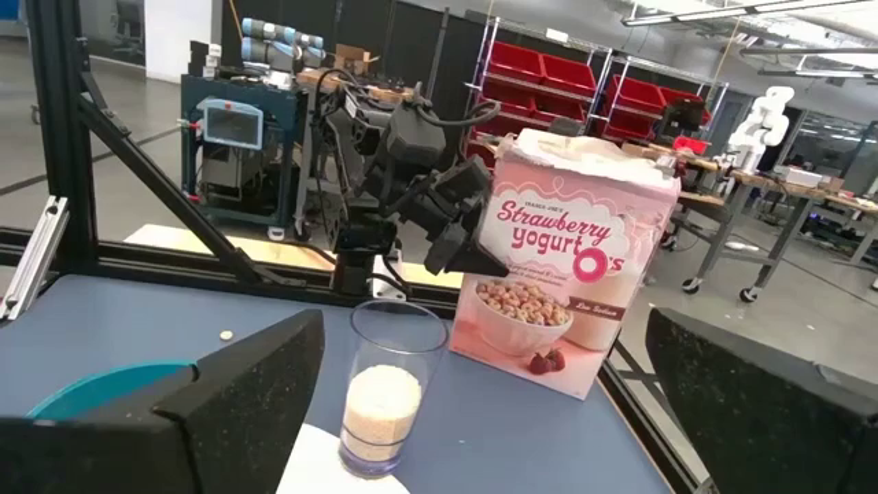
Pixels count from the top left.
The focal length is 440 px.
length (the pink carton): 31.0 cm.
the pink carton_width: 19.1 cm.
front-most of the dark-red fruit located at column 541, row 365, the pink carton: The pink carton.
range to the box located at column 354, row 59: 285.9 cm.
